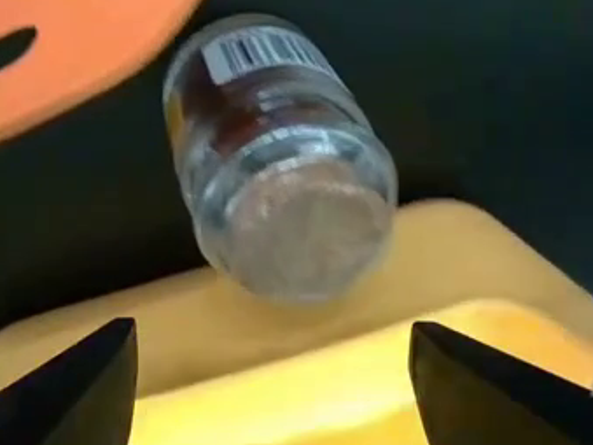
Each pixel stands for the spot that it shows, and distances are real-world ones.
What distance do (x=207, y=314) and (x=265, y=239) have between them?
0.185ft

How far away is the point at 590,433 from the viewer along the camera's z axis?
6.8cm

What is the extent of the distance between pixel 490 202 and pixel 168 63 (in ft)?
0.398

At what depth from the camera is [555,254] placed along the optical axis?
235 mm

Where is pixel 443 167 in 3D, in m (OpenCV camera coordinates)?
(0.045, -0.017, 0.187)

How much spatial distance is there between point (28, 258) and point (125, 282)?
3.2 cm

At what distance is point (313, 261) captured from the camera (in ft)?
0.345

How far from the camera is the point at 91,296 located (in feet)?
0.594

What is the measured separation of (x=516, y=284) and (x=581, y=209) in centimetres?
9.4

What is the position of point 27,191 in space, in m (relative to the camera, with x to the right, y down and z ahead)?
(-0.075, -0.009, 0.149)

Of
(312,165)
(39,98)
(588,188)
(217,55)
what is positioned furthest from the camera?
(588,188)

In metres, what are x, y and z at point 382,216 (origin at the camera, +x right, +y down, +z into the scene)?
(0.015, -0.001, 0.105)

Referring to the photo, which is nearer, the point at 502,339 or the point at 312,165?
the point at 312,165

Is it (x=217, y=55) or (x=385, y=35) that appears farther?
(x=385, y=35)

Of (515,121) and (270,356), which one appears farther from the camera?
(515,121)

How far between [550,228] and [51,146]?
0.580 ft

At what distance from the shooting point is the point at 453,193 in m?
0.196

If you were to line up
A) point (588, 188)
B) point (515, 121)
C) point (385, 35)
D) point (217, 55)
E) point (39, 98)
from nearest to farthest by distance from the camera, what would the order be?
point (39, 98)
point (217, 55)
point (385, 35)
point (515, 121)
point (588, 188)

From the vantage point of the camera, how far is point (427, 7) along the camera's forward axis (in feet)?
0.488

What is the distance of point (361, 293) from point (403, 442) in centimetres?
13.3

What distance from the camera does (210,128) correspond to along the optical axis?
10.5 centimetres

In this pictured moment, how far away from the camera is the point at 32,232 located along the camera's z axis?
158 mm

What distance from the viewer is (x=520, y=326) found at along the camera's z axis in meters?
0.134
